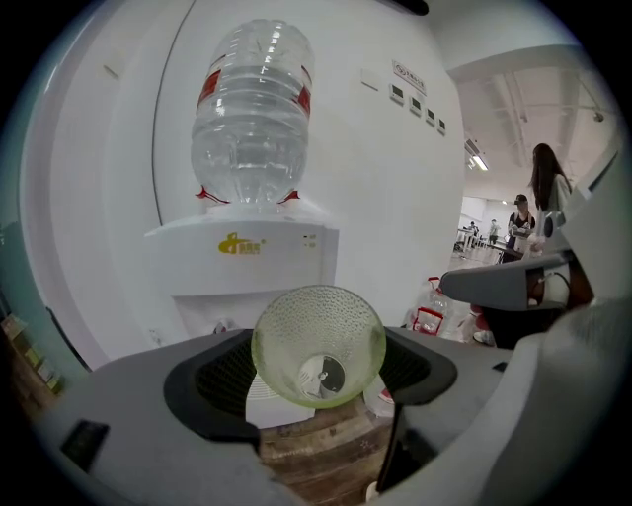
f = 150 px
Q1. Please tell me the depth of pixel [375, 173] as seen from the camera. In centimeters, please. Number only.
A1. 54.3

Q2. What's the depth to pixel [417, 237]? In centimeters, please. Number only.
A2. 73.5

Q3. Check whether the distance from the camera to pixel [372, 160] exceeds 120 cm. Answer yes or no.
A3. No

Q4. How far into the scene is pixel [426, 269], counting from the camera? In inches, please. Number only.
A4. 33.7

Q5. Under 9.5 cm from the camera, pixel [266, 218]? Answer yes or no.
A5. No

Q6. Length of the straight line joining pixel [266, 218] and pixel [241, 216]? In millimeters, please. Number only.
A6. 41

